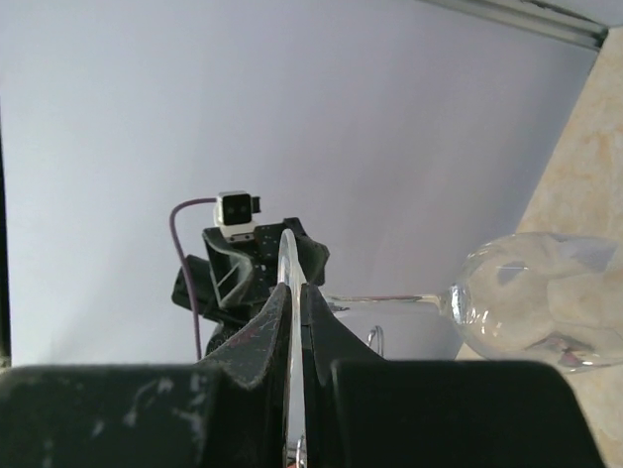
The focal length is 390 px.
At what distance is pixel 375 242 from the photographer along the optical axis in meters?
0.744

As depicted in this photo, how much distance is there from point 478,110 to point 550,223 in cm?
21.7

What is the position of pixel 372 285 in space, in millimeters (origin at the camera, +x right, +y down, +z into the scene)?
(123, 102, 779)

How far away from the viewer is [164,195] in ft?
2.348

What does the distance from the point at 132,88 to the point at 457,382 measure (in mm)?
737

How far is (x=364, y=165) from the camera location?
2.256 feet

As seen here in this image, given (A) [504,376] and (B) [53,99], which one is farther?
(B) [53,99]

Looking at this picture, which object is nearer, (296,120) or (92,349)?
(296,120)

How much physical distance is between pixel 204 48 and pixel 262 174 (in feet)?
0.732

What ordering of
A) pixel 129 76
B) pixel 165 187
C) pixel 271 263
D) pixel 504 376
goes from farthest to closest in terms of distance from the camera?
pixel 165 187 → pixel 129 76 → pixel 271 263 → pixel 504 376

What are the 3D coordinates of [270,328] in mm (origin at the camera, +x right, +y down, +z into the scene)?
(-10, 23, 96)

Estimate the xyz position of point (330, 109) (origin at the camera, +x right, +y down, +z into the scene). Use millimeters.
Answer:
(32, -209, 654)

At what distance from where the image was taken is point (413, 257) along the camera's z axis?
754 mm

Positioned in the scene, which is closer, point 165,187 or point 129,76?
point 129,76

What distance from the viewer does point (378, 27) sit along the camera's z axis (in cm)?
60.7

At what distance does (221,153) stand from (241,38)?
7.43 inches

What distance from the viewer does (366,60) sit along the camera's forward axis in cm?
62.5

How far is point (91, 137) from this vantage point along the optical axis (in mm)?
679

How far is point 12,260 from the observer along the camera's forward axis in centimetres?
77.5

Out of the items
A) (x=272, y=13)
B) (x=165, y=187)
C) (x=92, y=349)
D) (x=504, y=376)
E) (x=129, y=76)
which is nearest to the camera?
(x=504, y=376)

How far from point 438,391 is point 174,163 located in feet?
2.369

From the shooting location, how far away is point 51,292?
0.800 m

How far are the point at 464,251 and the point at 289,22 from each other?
51.0 cm
